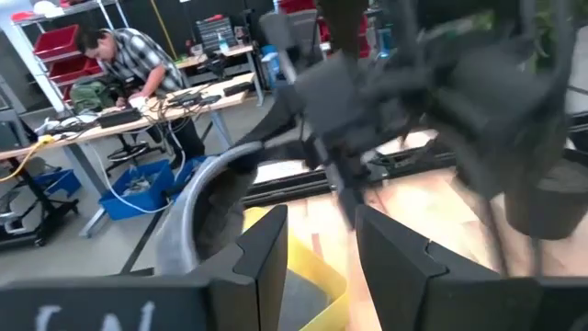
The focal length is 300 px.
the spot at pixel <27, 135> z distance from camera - 2.042 meters
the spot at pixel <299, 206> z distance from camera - 0.631 meters
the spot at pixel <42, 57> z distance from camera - 4.181 meters
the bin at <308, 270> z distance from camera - 0.457 meters
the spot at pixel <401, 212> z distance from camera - 0.545 meters
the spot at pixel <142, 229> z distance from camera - 2.305 meters
